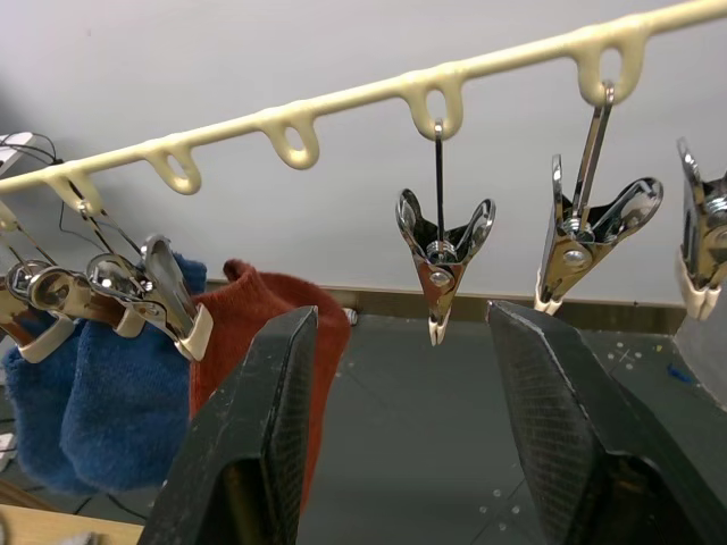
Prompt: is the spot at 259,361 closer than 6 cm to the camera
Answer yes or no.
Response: No.

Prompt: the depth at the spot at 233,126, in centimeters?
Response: 13 cm.

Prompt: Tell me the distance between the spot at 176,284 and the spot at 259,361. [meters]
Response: 0.12 m.

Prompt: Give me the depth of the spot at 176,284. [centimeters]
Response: 18 cm.

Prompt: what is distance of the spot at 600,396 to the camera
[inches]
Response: 3 in.

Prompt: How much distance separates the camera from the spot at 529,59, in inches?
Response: 5 in.

